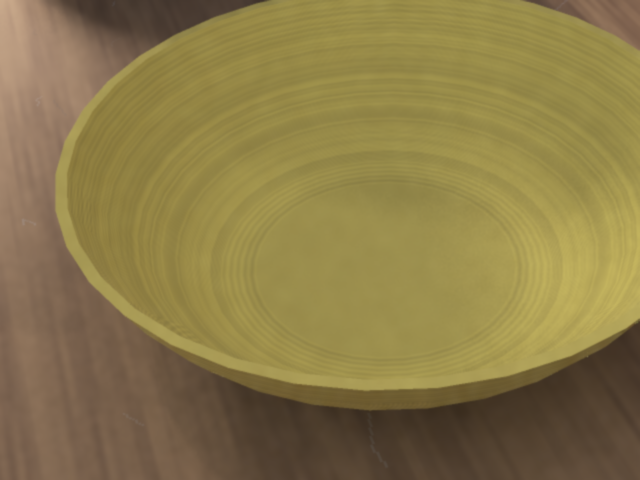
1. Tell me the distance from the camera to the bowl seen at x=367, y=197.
Approximately 14.0 inches.
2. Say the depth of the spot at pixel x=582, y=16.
Approximately 17.2 inches.
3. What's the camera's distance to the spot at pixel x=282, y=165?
Approximately 14.2 inches.
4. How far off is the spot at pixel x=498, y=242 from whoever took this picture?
Approximately 13.2 inches.
